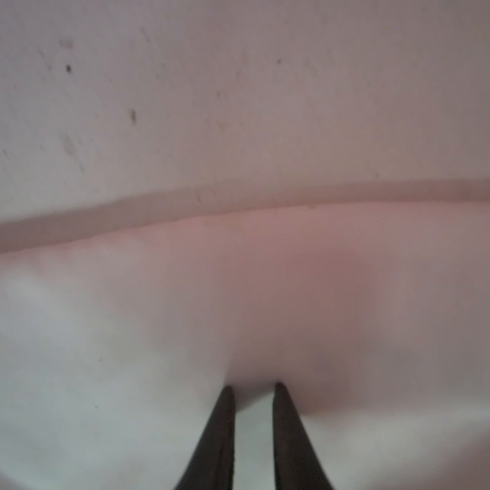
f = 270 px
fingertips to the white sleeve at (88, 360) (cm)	6.4
